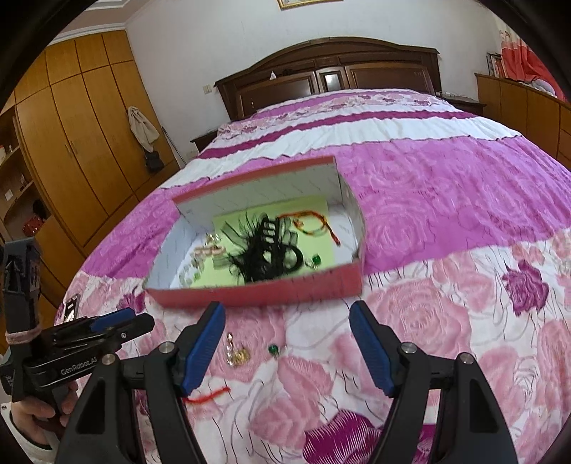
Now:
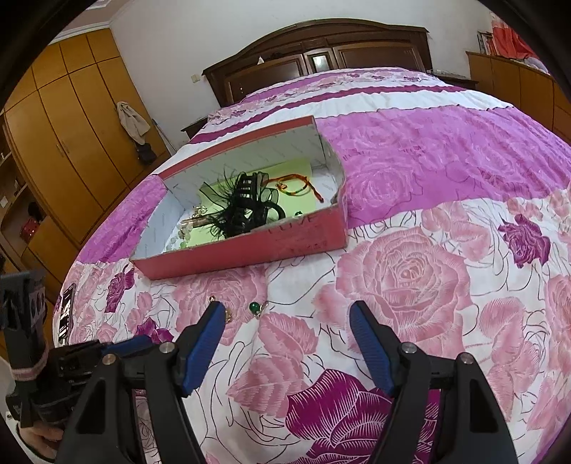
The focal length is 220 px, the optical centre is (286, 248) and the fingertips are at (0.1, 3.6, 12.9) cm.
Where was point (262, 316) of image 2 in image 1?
[280, 359]
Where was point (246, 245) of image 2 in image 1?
[267, 291]
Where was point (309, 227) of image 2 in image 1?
[330, 278]
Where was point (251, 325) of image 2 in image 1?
[269, 366]
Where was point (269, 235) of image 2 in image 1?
[291, 284]
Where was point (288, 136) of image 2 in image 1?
[307, 173]
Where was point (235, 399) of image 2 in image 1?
[255, 433]
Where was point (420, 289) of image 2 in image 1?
[427, 340]
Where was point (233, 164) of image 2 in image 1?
[250, 196]
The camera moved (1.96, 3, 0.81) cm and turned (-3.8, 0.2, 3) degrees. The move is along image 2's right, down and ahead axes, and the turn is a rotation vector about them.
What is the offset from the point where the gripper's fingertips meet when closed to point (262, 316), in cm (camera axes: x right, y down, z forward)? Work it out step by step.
In image 1: (280, 359)
Lens distortion: too large to triangulate
Depth by eye ≈ 18.0 cm
Right of the camera ≈ -2.1 cm
Down from the camera ≈ 5.8 cm
From the fingertips = (right, down, depth) − fingertips = (-2.1, 5.8, 18.0) − (0.1, 3.6, 12.9) = (-2.2, 2.2, 5.1) cm
Between the fingers? no
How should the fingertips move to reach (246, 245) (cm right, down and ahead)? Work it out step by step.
In image 1: (267, 291)
Lens distortion: small
Without the rotation = (267, 291) rotated by (3.8, -0.2, -3) degrees = (268, 277)
Parallax in y = 277 − 245 = 32 px
Pixels from centre = 277 − 248 = 29 px
Depth = (focal length × move down − pixels from centre × move ahead) ÷ parallax = (220 × 3 − 29 × 0.81) ÷ 32 = (660 − 23.49) ÷ 32 = 636.51 ÷ 32 = 19.9 cm
Right of the camera = (x − centre x) × depth ÷ focal length = (246 − 286) × 19.9 ÷ 220 = -3.6 cm
Down from the camera = (y − centre y) × depth ÷ focal length = (245 − 248) × 19.9 ÷ 220 = -0.3 cm
From the fingertips = (right, down, depth) − fingertips = (-3.6, -0.3, 19.9) − (0.1, 3.6, 12.9) = (-3.7, -3.9, 7.0) cm
Between the fingers? no
